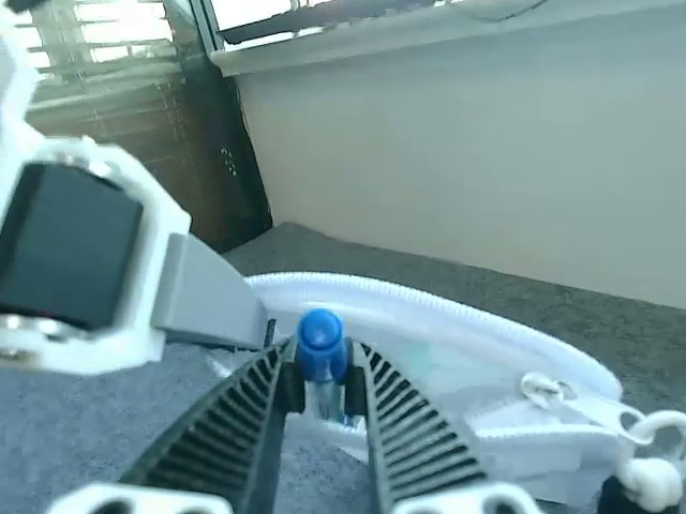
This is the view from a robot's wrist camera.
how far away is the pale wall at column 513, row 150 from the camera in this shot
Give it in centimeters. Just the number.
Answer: 44.4
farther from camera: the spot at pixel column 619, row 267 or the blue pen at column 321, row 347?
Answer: spot at pixel column 619, row 267
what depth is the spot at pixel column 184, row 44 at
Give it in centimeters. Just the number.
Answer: 57.0
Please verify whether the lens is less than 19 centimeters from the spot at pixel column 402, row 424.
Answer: Yes
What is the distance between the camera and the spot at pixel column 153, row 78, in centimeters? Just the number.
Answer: 55.5
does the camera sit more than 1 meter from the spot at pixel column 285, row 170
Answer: No
